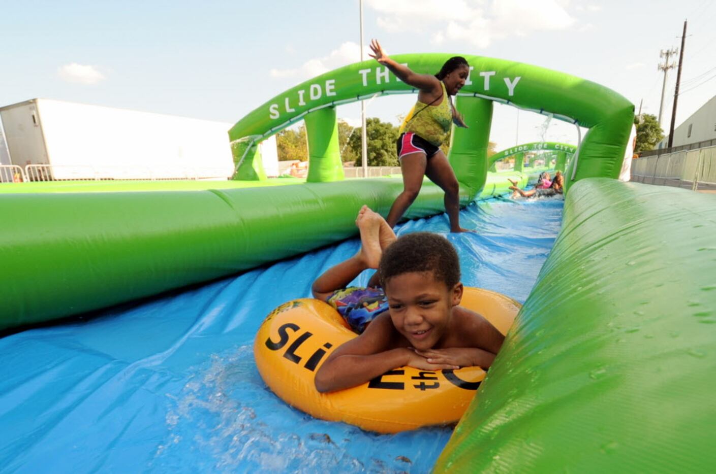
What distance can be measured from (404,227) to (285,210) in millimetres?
1618

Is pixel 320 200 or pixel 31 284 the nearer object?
pixel 31 284

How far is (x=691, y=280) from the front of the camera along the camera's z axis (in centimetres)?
68

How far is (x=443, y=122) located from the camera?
3.30 meters

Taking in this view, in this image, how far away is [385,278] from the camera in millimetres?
1159

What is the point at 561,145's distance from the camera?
15.1 meters

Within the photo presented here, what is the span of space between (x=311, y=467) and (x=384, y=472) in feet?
0.62

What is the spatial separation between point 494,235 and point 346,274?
2244 mm

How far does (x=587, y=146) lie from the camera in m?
4.18

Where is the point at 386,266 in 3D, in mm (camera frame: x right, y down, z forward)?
(82, 85, 1168)

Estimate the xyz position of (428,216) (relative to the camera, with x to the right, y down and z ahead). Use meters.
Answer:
(0.87, -0.25, 5.04)

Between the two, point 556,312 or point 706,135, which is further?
point 706,135

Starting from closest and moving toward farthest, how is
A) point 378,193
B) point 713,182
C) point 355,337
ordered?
1. point 355,337
2. point 378,193
3. point 713,182

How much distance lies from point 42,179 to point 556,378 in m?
14.1

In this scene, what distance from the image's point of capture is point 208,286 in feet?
8.30

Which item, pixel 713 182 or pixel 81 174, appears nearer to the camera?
pixel 713 182

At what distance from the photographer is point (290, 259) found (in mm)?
3148

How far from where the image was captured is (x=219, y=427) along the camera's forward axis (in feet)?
4.02

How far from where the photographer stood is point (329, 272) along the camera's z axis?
2010 mm

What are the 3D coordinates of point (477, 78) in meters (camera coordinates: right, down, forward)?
(1.31, -1.74, 4.47)

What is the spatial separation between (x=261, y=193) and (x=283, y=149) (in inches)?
1314

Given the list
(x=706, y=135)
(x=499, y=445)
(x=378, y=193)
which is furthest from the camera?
(x=706, y=135)

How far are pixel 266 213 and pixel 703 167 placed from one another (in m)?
9.01
